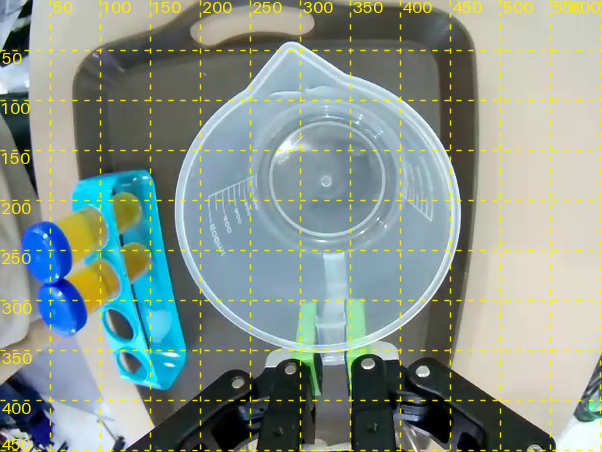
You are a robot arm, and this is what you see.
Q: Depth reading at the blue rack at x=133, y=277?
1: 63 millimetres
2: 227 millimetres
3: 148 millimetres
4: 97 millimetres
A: 2
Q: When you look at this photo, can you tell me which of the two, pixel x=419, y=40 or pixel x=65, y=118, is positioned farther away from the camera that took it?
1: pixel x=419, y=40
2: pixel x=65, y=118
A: 2
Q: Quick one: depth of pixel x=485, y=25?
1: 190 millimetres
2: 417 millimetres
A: 1
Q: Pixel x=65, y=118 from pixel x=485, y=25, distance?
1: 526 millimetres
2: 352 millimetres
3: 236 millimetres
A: 2
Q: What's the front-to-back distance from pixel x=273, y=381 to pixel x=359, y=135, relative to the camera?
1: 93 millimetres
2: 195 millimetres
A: 1
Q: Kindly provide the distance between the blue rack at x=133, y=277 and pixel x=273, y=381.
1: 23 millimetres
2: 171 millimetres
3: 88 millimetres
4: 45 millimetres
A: 2
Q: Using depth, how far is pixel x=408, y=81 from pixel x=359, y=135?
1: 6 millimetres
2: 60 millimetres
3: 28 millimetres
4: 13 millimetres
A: 2
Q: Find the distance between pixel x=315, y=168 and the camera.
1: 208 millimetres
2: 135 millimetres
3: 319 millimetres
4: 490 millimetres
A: 1
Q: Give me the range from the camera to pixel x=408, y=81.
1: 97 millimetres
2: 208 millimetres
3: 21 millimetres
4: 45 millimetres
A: 2
